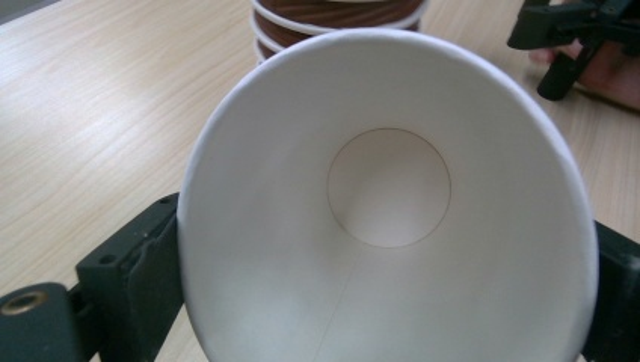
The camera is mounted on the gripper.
**Point (62,101) vs point (258,308), which is nearer the lens? Answer in a sentence.**
Comparing point (62,101) with point (258,308), the nearer to the camera is point (258,308).

**How far is point (301,219) from me, looking through this camera? Answer in a sentence.**
In this image, the depth of point (301,219) is roughly 0.098 m.

**Can you estimate how far point (139,46) is from point (61,219)? Answer in a sentence.**
The vector from point (61,219) to point (139,46) has a length of 0.198 m.

